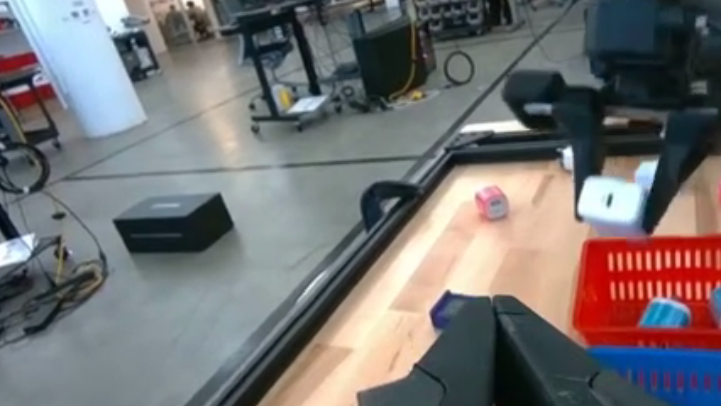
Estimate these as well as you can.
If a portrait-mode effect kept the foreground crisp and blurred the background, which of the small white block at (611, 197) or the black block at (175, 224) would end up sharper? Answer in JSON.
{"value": "the small white block"}

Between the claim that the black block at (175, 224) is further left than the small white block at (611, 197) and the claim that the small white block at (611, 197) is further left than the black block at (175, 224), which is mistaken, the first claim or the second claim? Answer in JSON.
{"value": "the second claim"}

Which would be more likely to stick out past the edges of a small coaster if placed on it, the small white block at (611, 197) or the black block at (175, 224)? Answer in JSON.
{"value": "the black block"}

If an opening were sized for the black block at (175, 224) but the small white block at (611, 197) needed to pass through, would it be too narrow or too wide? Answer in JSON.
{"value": "too wide"}

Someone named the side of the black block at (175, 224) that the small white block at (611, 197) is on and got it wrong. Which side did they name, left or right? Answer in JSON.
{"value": "left"}

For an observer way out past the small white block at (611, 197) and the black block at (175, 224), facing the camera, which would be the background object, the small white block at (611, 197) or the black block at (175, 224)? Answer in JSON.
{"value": "the small white block"}

